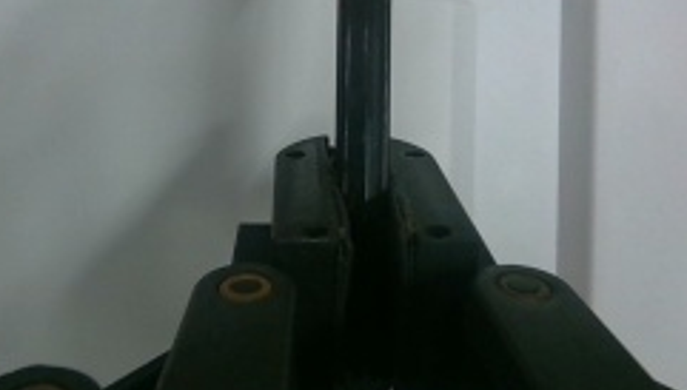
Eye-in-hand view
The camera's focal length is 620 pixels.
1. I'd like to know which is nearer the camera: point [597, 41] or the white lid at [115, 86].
The white lid at [115, 86]
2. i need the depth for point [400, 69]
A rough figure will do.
161 mm
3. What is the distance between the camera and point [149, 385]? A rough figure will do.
70 mm
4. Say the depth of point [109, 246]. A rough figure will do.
150 mm
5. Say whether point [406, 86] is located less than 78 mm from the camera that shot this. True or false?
False
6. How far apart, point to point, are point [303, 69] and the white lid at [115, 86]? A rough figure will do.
47 mm
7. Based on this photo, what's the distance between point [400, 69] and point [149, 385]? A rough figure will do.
112 mm
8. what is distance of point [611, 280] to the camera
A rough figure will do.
177 mm
